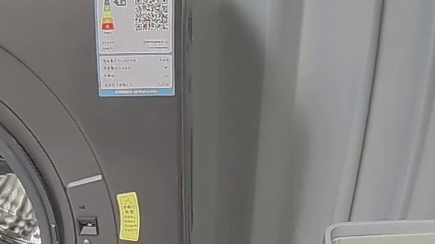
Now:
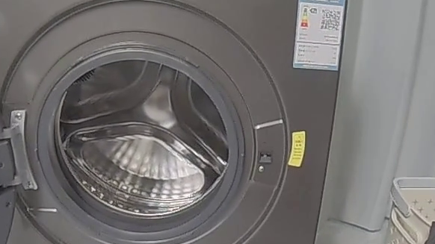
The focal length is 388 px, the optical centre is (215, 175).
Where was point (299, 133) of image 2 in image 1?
[127, 194]
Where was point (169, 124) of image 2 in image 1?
hidden
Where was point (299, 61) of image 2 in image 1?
[108, 85]
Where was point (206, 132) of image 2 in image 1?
hidden
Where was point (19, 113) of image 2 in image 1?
out of view
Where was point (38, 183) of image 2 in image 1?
out of view
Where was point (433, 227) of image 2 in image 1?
out of view
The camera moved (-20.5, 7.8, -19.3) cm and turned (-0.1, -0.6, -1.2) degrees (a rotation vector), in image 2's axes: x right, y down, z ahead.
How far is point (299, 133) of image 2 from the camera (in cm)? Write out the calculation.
Same point in image 1: (127, 194)
Lens distortion: small
Corrected for the turn = (127, 194) rotated by (0.1, 0.6, 1.2) degrees = (131, 191)
Parallax in x = 131 - 299 = -168 px
Pixels from centre = 131 - 215 = -84 px
Depth = (focal length · move right - pixels from centre · move ahead) / parallax = (388 · (-20.5) - (-84) · (-19.3)) / (-168) = (-7954 - 1621.2) / (-168) = -9575.2 / (-168) = 57.0 cm
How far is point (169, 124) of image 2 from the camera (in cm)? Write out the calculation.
Same point in image 1: hidden, so can't triangulate
Depth ≈ 86.4 cm
